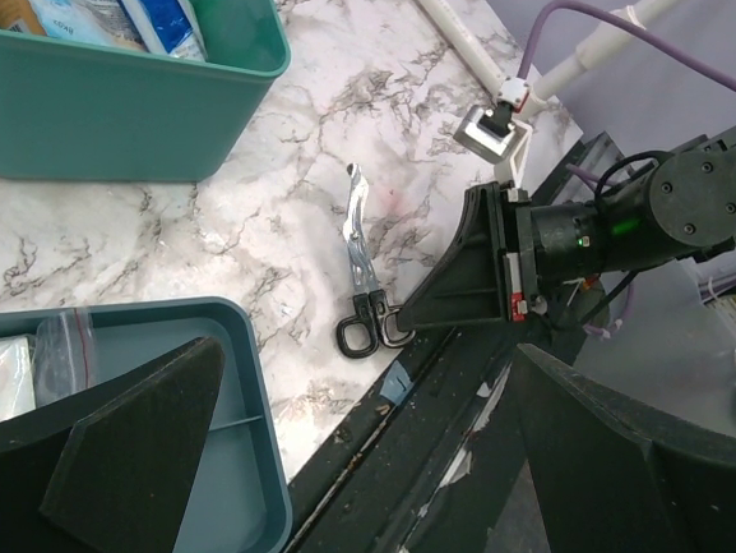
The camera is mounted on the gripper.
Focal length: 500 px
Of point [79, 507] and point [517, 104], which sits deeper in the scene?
point [517, 104]
